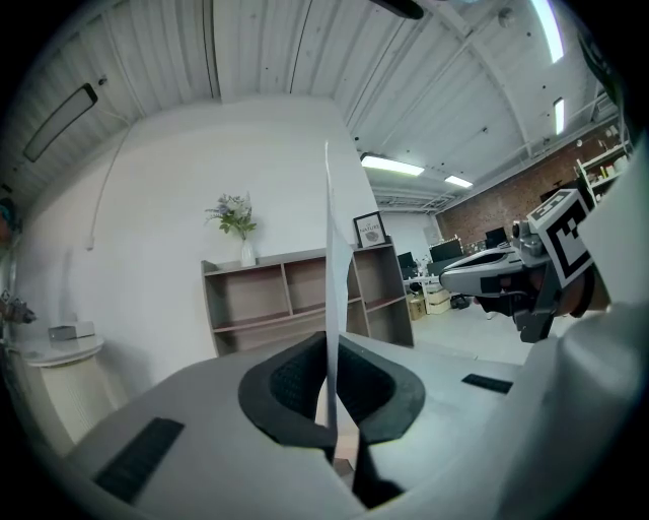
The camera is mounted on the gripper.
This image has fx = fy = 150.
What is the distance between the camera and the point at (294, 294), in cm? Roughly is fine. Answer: Around 73 cm
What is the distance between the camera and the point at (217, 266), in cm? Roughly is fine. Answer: Around 65 cm
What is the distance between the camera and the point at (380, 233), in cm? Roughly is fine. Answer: Around 83 cm
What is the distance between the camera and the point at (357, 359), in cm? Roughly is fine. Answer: Around 8 cm
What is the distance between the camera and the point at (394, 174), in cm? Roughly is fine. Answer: Around 304 cm
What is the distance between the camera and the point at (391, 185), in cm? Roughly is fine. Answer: Around 348 cm
